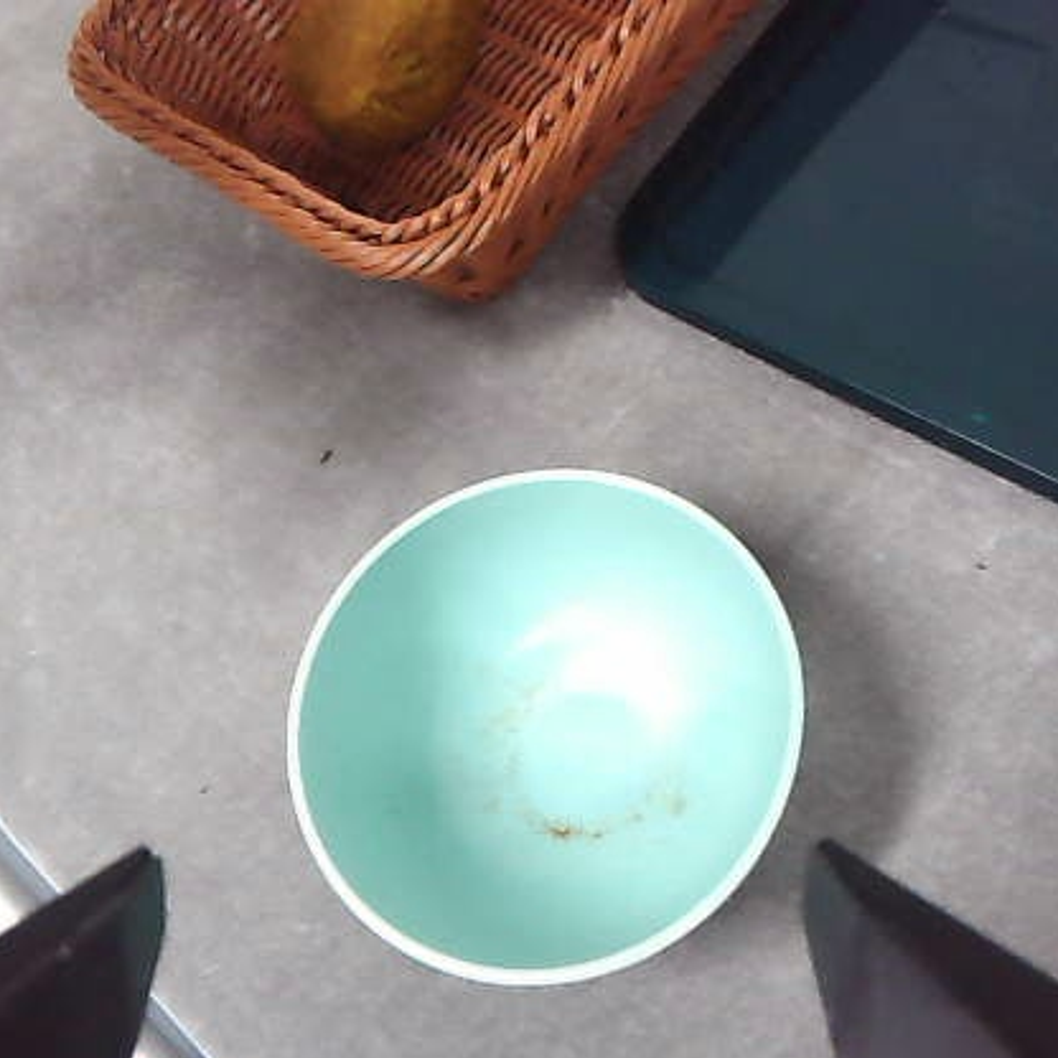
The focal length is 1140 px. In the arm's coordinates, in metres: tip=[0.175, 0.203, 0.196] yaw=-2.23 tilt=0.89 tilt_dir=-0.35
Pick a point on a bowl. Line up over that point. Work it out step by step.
Bowl: pixel (537, 726)
Where the gripper would land: (740, 1048)
Error right in the picture ≈ -0.046 m
Error up in the picture ≈ 0.083 m
Picture right, in the arm's axes = (cos(yaw), sin(yaw)) = (cos(-2.23), sin(-2.23)) = (-0.612, -0.790)
Picture up, in the arm's axes = (-sin(yaw), cos(yaw)) = (0.790, -0.612)
Move = error right · picture right + error up · picture up = -0.046 · (-0.612, -0.790) + 0.083 · (0.790, -0.612) = (0.094, -0.014) m
Goal = tip + move = (0.175, 0.203) + (0.094, -0.014) = (0.269, 0.189) m
Length of the move = √(0.094² + (-0.014)²) = 0.095 m
Lined up to begin with (within 0.02 m)? 0.095 ≥ 0.02, so no
